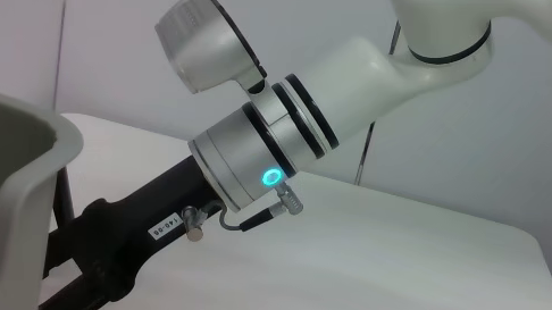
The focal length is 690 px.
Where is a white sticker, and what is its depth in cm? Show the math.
Pixel: (165, 226)
Endpoints: (152, 235), (179, 217)
Span in the image = √((179 - 152)² + (235 - 217)²) = 32 px
Physical span ≈ 2.0 cm
Distance from the camera = focal length × physical span / span in the image = 690 × 2.0 / 32 = 43.1 cm
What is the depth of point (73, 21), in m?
0.812
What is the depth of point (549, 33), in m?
0.409
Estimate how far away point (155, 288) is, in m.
0.519
